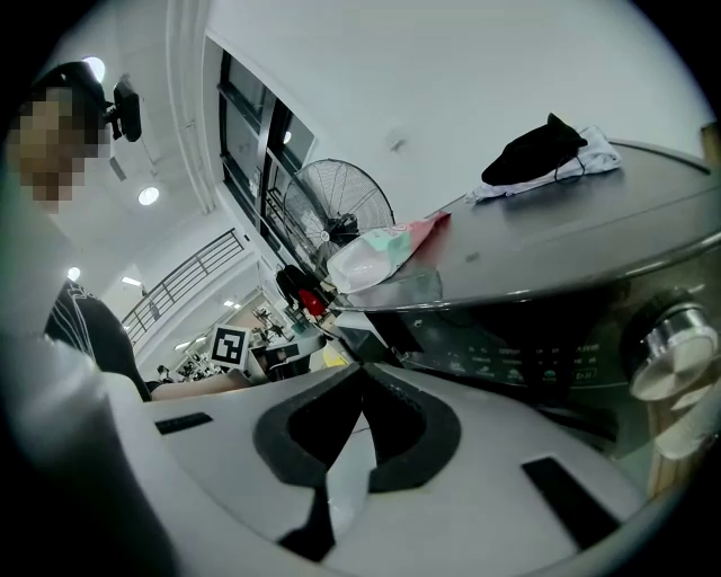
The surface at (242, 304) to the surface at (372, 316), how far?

572.7 cm

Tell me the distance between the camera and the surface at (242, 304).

458.7 cm

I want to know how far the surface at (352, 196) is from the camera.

81.5 cm

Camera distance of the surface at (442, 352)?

15.3 cm

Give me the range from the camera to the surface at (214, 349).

20.4 cm

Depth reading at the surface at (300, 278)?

318.7 cm

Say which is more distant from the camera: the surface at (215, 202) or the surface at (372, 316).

the surface at (215, 202)

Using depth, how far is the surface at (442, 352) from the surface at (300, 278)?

329.3 cm

